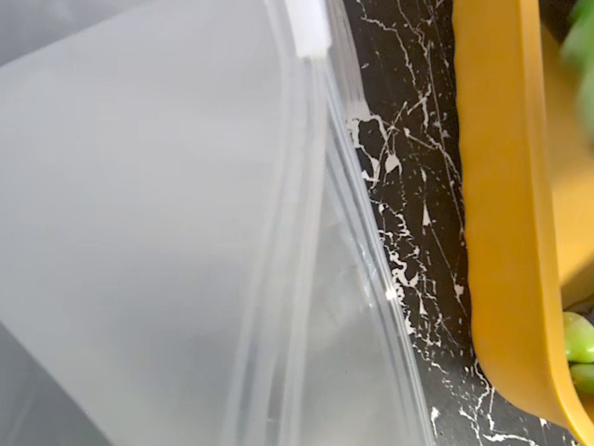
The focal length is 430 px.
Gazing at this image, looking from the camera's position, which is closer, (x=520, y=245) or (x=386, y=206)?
(x=520, y=245)

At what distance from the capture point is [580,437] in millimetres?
154

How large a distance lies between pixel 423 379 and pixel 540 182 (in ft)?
0.351

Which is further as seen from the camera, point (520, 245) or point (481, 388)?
point (481, 388)

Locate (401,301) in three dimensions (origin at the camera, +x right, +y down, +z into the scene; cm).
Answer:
(5.3, 3.9, 22.2)

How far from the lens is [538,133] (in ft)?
0.561

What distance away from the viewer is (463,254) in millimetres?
237

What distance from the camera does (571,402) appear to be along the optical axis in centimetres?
15.3

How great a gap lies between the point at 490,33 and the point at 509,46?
2.1 cm

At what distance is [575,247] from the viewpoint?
0.825 feet

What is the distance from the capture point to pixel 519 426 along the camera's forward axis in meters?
0.230

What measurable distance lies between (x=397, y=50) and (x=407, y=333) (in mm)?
141

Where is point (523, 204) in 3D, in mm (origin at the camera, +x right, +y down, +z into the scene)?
(88, -6, 173)

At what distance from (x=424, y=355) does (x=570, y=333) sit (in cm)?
7.5

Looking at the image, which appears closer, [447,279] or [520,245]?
[520,245]

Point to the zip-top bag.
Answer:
(119,229)

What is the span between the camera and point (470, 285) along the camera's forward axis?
0.741 feet

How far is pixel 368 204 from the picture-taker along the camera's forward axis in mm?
225
